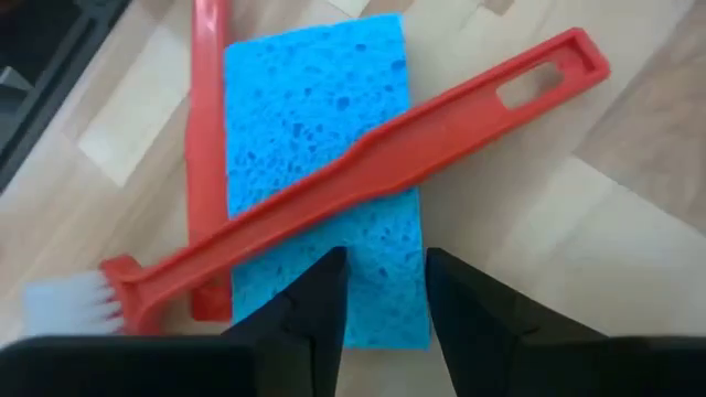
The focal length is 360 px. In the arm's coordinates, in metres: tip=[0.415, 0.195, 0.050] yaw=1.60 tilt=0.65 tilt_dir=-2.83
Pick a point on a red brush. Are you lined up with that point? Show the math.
Red brush: at (364, 182)
Going straight down, the gripper lands at: (387, 260)
Offset right in the image: about -0.005 m
Offset up in the image: about 0.021 m
Image right, in the arm's axes = (cos(yaw), sin(yaw)) = (cos(1.60), sin(1.60)) = (-0.029, 1.000)
Image up, in the arm's axes = (-sin(yaw), cos(yaw)) = (-1.000, -0.029)
Move = offset right * image right + offset up * image up = -0.005 * (-0.029, 1.000) + 0.021 * (-1.000, -0.029) = (-0.021, -0.006) m
Target = tip + move = (0.415, 0.195) + (-0.021, -0.006) = (0.394, 0.189) m
Distance to move = sqrt((-0.021)^2 + (-0.006)^2) = 0.022 m
Lined up (within 0.02 m)? 0.022 >= 0.02, so no
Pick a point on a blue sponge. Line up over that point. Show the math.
Blue sponge: at (320, 132)
Going straight down, the gripper lands at: (387, 260)
Offset right in the image: about -0.019 m
Offset up in the image: about 0.039 m
Image right, in the arm's axes = (cos(yaw), sin(yaw)) = (cos(1.60), sin(1.60)) = (-0.029, 1.000)
Image up, in the arm's axes = (-sin(yaw), cos(yaw)) = (-1.000, -0.029)
Move = offset right * image right + offset up * image up = -0.019 * (-0.029, 1.000) + 0.039 * (-1.000, -0.029) = (-0.038, -0.020) m
Target = tip + move = (0.415, 0.195) + (-0.038, -0.020) = (0.377, 0.175) m
Distance to move = sqrt((-0.038)^2 + (-0.020)^2) = 0.043 m
Lined up to begin with (within 0.02 m)? 0.043 >= 0.02, so no
